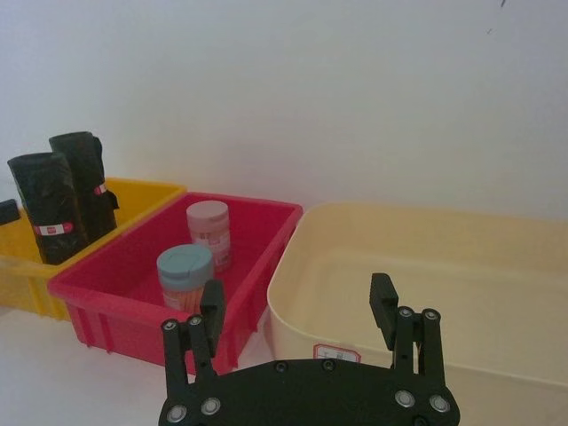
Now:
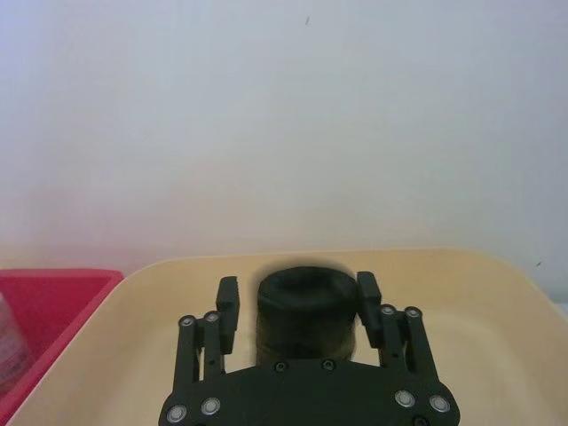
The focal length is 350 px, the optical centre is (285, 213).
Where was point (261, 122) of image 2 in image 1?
[430, 105]
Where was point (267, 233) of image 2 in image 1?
[410, 197]
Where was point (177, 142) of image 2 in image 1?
[357, 114]
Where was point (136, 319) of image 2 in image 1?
[309, 241]
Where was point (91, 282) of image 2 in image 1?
[276, 210]
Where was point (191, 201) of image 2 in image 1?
[353, 162]
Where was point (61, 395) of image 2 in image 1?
[289, 268]
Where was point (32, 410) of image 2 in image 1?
[283, 268]
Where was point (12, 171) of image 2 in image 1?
[219, 123]
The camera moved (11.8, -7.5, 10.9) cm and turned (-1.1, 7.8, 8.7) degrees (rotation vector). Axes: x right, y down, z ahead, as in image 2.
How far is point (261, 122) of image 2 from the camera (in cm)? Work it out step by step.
In image 1: (430, 105)
Lens distortion: small
Without the rotation = (430, 105) rotated by (1.1, -7.8, -8.7) degrees = (360, 86)
Parallax in x = 360 - 261 = 99 px
Pixels from centre = 360 - 285 = 75 px
Depth = (focal length × move right - pixels from centre × move ahead) / parallax = (350 × 11.8 - 75 × 10.9) / 99 = (4130 - 817.5) / 99 = 3312.5 / 99 = 33.5 cm
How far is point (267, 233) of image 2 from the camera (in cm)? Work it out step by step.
In image 1: (410, 197)
Lens distortion: small
Without the rotation = (410, 197) rotated by (1.1, -7.8, -8.7) degrees = (355, 176)
Parallax in x = 355 - 267 = 88 px
Pixels from centre = 355 - 285 = 70 px
Depth = (focal length × move right - pixels from centre × move ahead) / parallax = (350 × 11.8 - 70 × 10.9) / 88 = (4130 - 763) / 88 = 3367 / 88 = 38.3 cm
